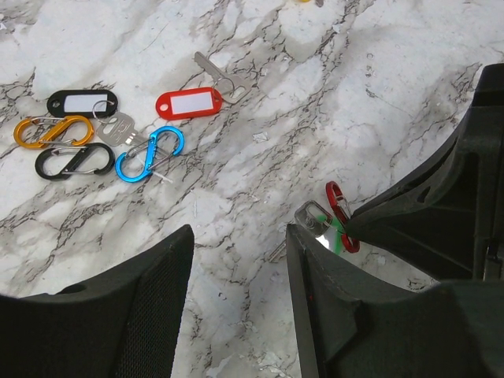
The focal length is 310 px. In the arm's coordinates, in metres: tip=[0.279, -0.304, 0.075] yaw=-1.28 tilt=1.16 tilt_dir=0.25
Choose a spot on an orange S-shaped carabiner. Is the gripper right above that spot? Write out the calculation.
Orange S-shaped carabiner: pixel (65, 122)
Spot straight below the gripper: (235, 246)
Offset right in the image ≈ -0.118 m
Offset up in the image ≈ 0.083 m
Image right, in the arm's axes = (cos(yaw), sin(yaw)) = (cos(-1.28), sin(-1.28)) = (0.287, -0.958)
Image up, in the arm's axes = (-sin(yaw), cos(yaw)) = (0.958, 0.287)
Move = offset right * image right + offset up * image up = -0.118 * (0.287, -0.958) + 0.083 * (0.958, 0.287) = (0.046, 0.137) m
Goal = tip + move = (0.279, -0.304) + (0.046, 0.137) = (0.325, -0.167) m
Length of the move = sqrt(0.046^2 + 0.137^2) = 0.145 m
Lined up (within 0.02 m)? 0.145 >= 0.02, so no
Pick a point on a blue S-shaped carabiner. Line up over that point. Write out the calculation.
Blue S-shaped carabiner: pixel (153, 138)
Spot straight below the gripper: (235, 246)
Offset right in the image ≈ -0.058 m
Offset up in the image ≈ 0.073 m
Image right, in the arm's axes = (cos(yaw), sin(yaw)) = (cos(-1.28), sin(-1.28)) = (0.287, -0.958)
Image up, in the arm's axes = (-sin(yaw), cos(yaw)) = (0.958, 0.287)
Move = offset right * image right + offset up * image up = -0.058 * (0.287, -0.958) + 0.073 * (0.958, 0.287) = (0.053, 0.077) m
Goal = tip + move = (0.279, -0.304) + (0.053, 0.077) = (0.332, -0.227) m
Length of the move = sqrt(0.053^2 + 0.077^2) = 0.093 m
Lined up before the move (within 0.02 m)? 0.093 >= 0.02, so no
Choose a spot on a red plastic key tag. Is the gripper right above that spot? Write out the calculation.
Red plastic key tag: pixel (200, 101)
Spot straight below the gripper: (235, 246)
Offset right in the image ≈ -0.026 m
Offset up in the image ≈ 0.105 m
Image right, in the arm's axes = (cos(yaw), sin(yaw)) = (cos(-1.28), sin(-1.28)) = (0.287, -0.958)
Image up, in the arm's axes = (-sin(yaw), cos(yaw)) = (0.958, 0.287)
Move = offset right * image right + offset up * image up = -0.026 * (0.287, -0.958) + 0.105 * (0.958, 0.287) = (0.093, 0.055) m
Goal = tip + move = (0.279, -0.304) + (0.093, 0.055) = (0.372, -0.249) m
Length of the move = sqrt(0.093^2 + 0.055^2) = 0.108 m
Lined up (within 0.02 m)? 0.108 >= 0.02, so no
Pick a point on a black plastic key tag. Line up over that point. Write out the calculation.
Black plastic key tag: pixel (72, 101)
Spot straight below the gripper: (235, 246)
Offset right in the image ≈ -0.117 m
Offset up in the image ≈ 0.102 m
Image right, in the arm's axes = (cos(yaw), sin(yaw)) = (cos(-1.28), sin(-1.28)) = (0.287, -0.958)
Image up, in the arm's axes = (-sin(yaw), cos(yaw)) = (0.958, 0.287)
Move = offset right * image right + offset up * image up = -0.117 * (0.287, -0.958) + 0.102 * (0.958, 0.287) = (0.064, 0.141) m
Goal = tip + move = (0.279, -0.304) + (0.064, 0.141) = (0.343, -0.163) m
Length of the move = sqrt(0.064^2 + 0.141^2) = 0.155 m
Lined up before the move (within 0.02 m)? 0.155 >= 0.02, so no
